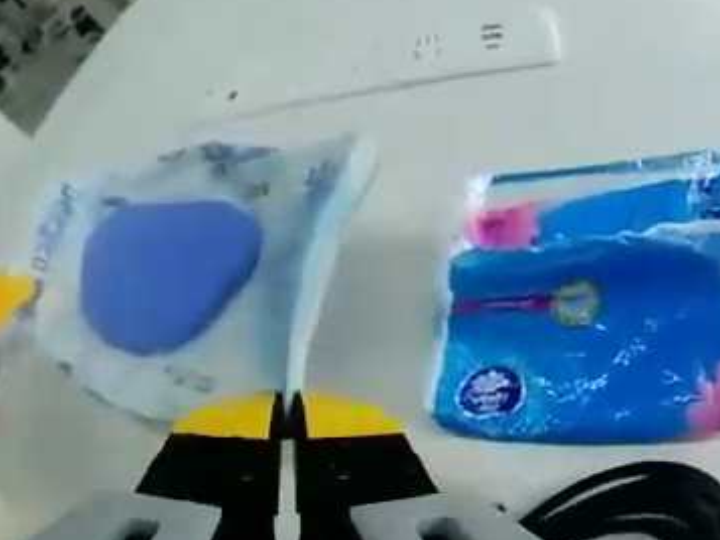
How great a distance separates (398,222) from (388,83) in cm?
9.9

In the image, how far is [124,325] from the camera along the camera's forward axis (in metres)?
0.164

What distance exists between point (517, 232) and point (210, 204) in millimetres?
128

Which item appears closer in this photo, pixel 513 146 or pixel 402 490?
pixel 402 490

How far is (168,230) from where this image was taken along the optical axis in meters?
0.173

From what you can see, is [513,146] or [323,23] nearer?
[513,146]

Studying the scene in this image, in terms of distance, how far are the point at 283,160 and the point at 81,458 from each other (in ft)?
0.705

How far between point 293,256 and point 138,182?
0.121 m

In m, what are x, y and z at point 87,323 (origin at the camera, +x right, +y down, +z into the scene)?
(-0.128, 0.031, 0.174)

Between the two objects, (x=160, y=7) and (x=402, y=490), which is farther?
(x=160, y=7)

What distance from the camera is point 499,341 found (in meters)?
0.145

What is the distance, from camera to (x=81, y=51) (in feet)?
11.101

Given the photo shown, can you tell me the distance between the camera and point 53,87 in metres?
3.306

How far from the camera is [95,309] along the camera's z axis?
0.578 feet

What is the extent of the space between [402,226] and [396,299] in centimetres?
3.5

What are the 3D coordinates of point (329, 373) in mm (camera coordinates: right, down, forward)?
(-11, 44, 176)

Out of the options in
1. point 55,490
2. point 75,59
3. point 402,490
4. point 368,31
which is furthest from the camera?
point 75,59

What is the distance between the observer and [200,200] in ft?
0.571

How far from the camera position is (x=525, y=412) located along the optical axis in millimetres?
135

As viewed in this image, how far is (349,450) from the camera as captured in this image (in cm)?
8.5

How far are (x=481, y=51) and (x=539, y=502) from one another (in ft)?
0.745

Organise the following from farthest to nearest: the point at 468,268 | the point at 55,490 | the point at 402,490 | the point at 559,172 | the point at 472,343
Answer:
the point at 55,490 → the point at 559,172 → the point at 472,343 → the point at 468,268 → the point at 402,490

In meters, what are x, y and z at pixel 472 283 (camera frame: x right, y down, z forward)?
(0.036, 0.005, 0.132)
